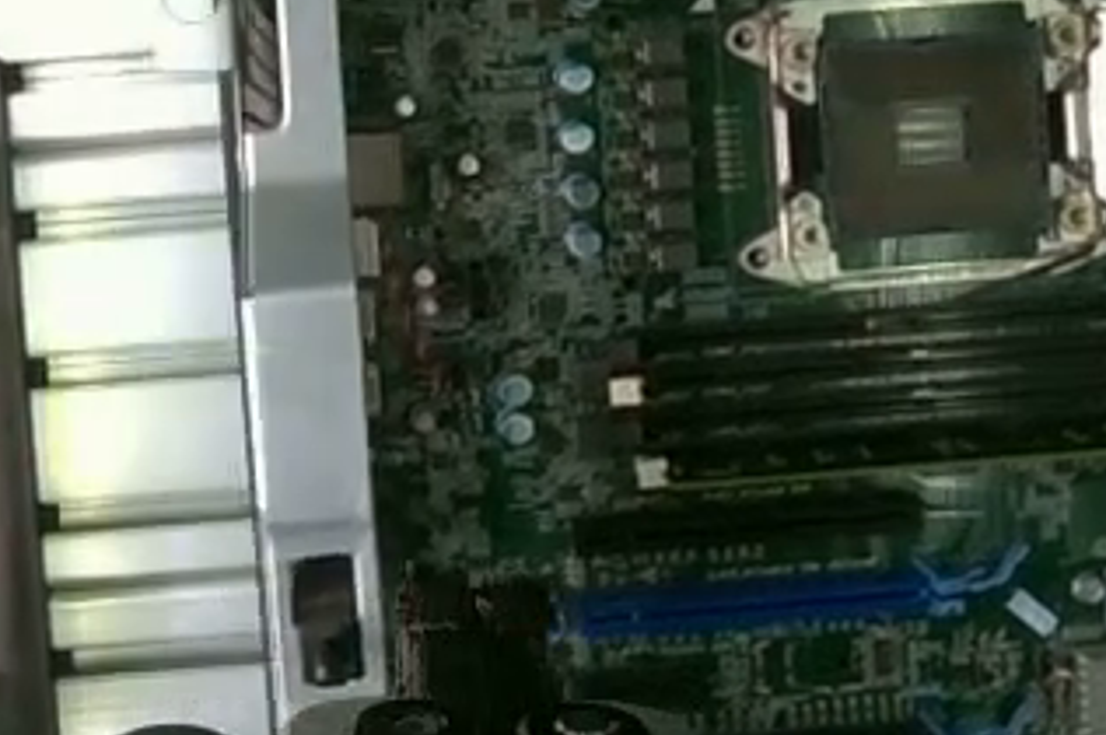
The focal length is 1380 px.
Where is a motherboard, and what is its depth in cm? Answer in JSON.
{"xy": [911, 215], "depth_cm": 35.3}
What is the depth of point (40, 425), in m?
0.371
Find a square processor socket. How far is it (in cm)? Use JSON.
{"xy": [911, 99], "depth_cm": 35.2}
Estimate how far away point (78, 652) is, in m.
0.373
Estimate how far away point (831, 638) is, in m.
0.358
